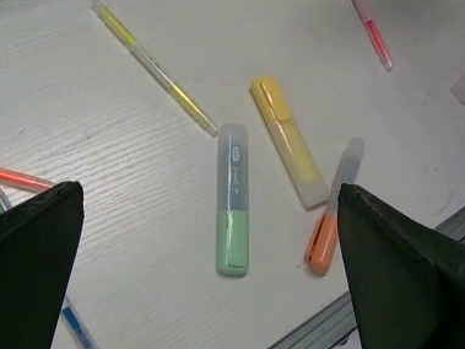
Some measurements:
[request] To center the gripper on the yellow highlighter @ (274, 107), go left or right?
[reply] right
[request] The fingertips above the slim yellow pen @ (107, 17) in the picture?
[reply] no
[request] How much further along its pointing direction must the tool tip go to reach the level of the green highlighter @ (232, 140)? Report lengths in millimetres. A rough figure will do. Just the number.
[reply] 165
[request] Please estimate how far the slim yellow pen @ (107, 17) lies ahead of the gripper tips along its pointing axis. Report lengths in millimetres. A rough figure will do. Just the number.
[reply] 255
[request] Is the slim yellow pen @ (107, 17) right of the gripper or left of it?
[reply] left
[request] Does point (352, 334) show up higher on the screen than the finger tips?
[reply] no
